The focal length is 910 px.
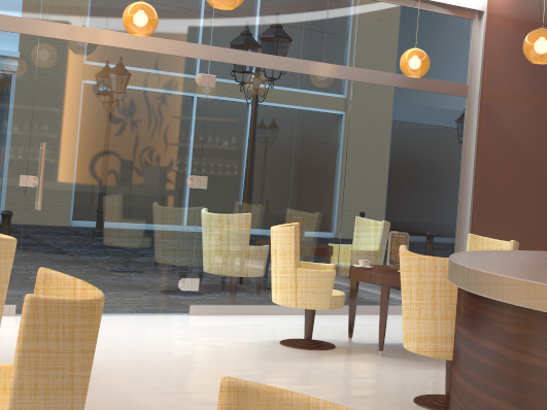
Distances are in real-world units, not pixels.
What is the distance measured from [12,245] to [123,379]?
176cm

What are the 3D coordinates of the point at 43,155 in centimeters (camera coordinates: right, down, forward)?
(-204, -45, 826)

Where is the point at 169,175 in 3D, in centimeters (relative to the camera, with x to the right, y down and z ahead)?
(-100, -29, 885)

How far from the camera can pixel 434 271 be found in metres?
5.71

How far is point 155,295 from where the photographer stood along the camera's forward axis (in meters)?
8.86

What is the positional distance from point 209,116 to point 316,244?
5.86 feet

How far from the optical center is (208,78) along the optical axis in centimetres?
895

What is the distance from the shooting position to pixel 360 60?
9.70 meters

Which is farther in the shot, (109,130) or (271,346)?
(109,130)

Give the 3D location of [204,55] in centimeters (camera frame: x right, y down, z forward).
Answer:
(-67, -147, 892)

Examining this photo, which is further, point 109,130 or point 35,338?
point 109,130

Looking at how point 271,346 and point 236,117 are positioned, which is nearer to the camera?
point 271,346

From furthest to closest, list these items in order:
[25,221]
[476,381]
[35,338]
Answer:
[25,221] > [476,381] > [35,338]

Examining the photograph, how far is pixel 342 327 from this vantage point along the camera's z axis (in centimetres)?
897

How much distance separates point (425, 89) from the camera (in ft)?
33.1

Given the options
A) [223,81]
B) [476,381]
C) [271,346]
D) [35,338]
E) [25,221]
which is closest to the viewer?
[35,338]

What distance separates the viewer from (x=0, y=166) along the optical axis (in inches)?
321

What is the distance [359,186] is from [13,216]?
11.7ft

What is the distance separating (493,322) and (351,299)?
457cm

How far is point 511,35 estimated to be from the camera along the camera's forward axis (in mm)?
9900

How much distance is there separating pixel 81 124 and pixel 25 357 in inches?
236

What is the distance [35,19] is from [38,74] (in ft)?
1.62

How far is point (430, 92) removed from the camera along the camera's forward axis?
10.1m
